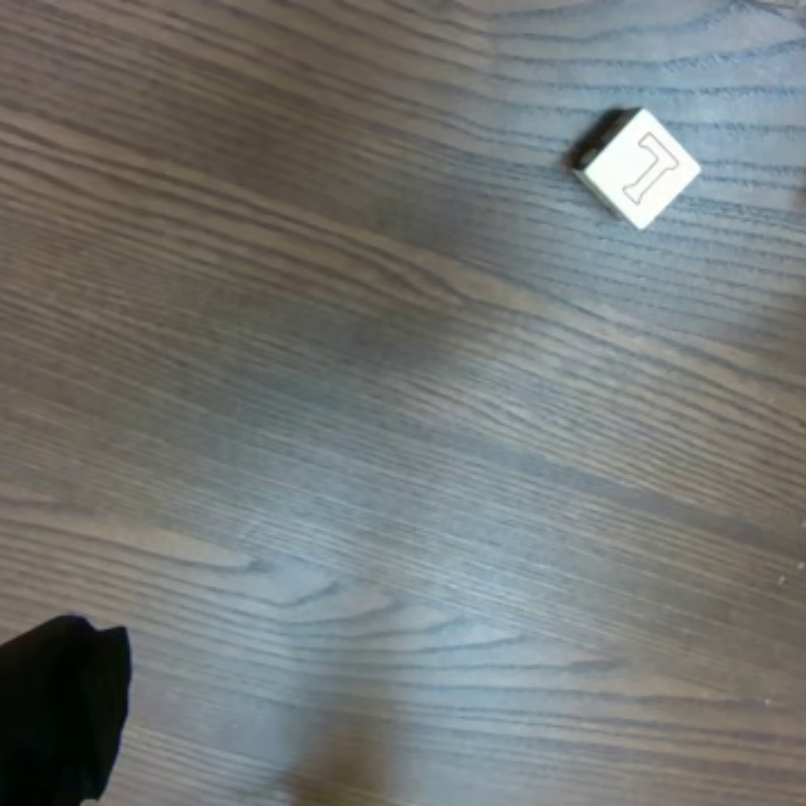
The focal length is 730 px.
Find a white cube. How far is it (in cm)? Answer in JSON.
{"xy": [639, 169], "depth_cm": 25.3}
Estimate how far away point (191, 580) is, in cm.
34.8
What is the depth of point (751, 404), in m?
0.315
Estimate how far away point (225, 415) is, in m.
0.318
